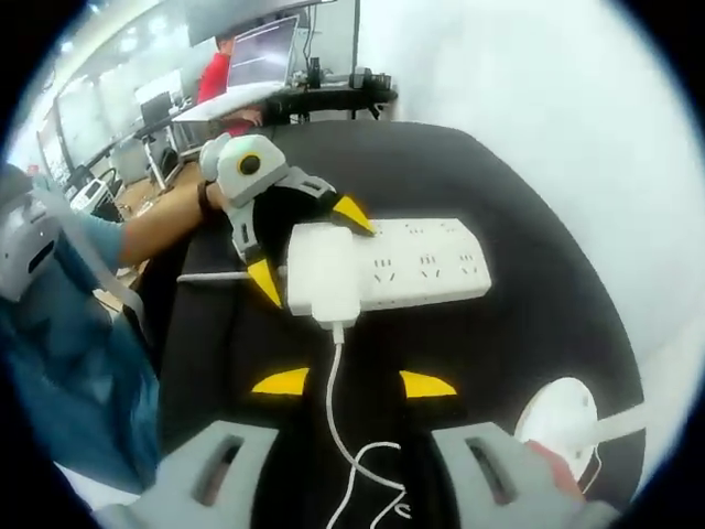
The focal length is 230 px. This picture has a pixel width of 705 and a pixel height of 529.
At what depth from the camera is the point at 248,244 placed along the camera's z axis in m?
0.214

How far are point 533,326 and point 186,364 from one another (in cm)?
37.2

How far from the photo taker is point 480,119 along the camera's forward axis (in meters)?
0.539

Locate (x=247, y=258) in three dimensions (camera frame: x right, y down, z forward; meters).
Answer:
(-0.103, -0.007, 0.207)

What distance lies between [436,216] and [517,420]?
275 millimetres

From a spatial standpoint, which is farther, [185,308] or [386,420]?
[185,308]

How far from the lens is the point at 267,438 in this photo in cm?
5.3

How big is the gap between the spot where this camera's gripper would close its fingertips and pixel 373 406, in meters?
0.065

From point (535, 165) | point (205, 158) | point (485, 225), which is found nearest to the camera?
point (205, 158)

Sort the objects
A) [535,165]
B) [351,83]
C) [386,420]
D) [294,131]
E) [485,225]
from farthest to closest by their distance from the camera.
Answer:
[351,83]
[294,131]
[535,165]
[485,225]
[386,420]

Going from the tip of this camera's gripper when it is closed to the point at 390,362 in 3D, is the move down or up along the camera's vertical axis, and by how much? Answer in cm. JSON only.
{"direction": "down", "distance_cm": 2.6}

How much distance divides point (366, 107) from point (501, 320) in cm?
133.2

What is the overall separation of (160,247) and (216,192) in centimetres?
12.3

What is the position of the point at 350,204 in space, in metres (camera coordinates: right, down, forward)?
(-0.004, -0.061, 0.226)

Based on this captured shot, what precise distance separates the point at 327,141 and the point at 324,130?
0.086m

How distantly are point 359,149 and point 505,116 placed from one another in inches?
17.23

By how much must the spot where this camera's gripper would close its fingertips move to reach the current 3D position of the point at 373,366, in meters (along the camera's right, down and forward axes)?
(0.005, 0.029, 0.054)

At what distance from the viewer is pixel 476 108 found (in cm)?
53.9

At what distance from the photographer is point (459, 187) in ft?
1.207

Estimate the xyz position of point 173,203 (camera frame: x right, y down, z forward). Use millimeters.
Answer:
(-261, -90, 250)

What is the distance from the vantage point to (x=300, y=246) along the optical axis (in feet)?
0.713

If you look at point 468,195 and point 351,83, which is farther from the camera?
point 351,83

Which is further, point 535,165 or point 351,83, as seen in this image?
point 351,83

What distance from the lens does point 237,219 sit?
0.225m

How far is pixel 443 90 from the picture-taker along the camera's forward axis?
2.203ft

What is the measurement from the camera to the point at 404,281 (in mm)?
203

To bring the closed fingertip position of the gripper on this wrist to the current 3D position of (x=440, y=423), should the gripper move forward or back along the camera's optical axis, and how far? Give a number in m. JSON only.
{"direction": "back", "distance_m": 0.068}
